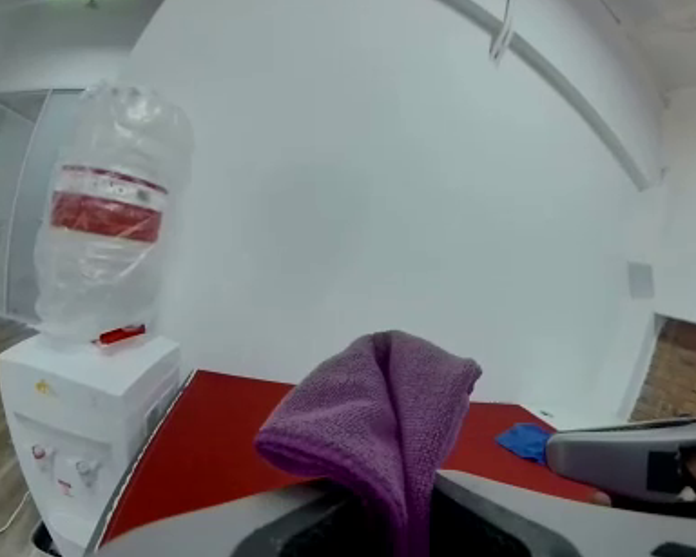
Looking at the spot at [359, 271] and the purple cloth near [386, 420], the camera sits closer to the purple cloth near [386, 420].
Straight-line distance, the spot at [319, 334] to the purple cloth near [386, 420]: 68.2cm.
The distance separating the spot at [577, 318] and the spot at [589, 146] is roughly 83.5cm.
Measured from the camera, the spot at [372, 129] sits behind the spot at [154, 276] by 25.3cm.
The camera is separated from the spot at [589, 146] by 96.6cm.
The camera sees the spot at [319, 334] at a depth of 75.7cm.
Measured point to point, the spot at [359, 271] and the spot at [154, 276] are 49.0cm apart.
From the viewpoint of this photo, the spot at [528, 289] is 91.5cm away.
